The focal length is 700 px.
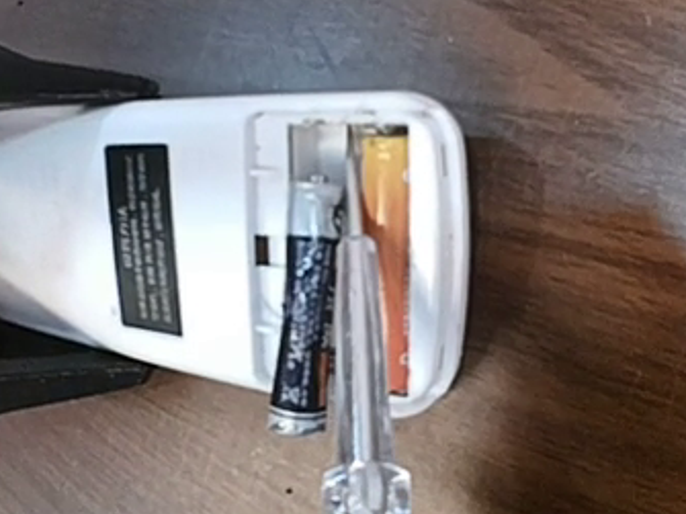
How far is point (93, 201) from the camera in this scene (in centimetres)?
13.3

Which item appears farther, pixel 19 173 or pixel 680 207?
pixel 19 173

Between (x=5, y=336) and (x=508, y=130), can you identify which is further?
(x=5, y=336)

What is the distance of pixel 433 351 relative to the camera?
0.367 feet

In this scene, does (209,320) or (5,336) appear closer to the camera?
(209,320)

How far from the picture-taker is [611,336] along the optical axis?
0.111m

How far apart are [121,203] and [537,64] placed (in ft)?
0.271

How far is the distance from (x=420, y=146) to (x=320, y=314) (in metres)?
0.032

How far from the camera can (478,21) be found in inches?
4.89

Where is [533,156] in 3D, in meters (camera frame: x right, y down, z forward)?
(0.034, -0.017, 0.118)

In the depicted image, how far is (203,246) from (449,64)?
0.186 ft

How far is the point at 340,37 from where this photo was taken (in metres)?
0.138

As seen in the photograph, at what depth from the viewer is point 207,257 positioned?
0.402 feet

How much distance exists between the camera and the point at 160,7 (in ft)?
0.531

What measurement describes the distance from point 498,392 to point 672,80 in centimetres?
6.2

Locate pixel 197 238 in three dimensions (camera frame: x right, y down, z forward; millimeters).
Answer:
(-26, -3, 123)

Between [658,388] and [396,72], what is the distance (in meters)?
0.076

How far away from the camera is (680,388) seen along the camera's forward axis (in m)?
0.105

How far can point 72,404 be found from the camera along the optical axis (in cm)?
16.8

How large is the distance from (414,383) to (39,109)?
0.323 ft

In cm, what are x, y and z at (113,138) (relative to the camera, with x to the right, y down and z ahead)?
(-4.4, -2.2, 12.8)
